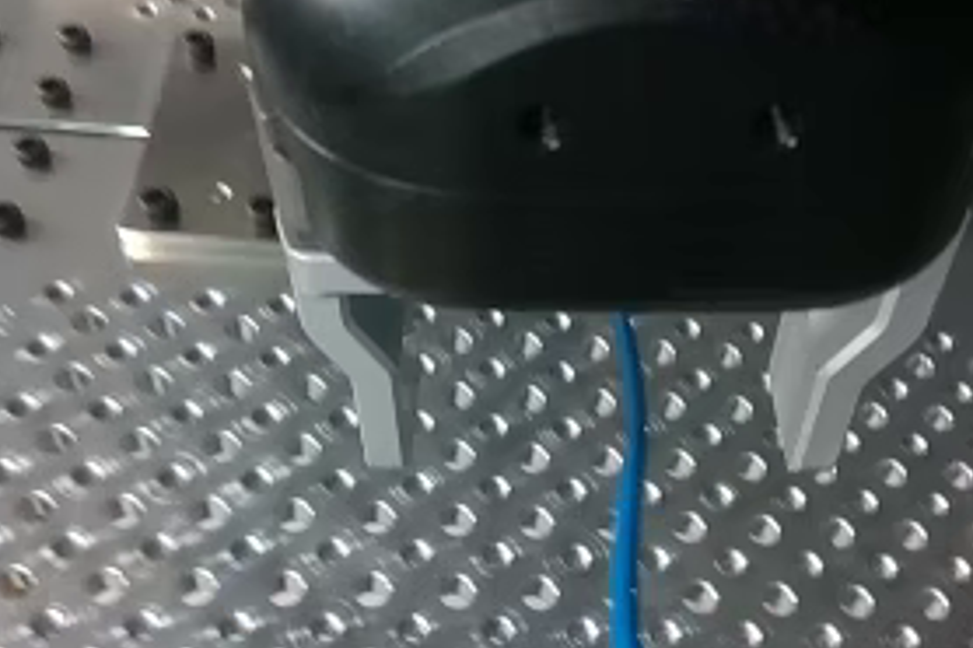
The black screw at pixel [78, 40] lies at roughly 36.2 cm from the camera.
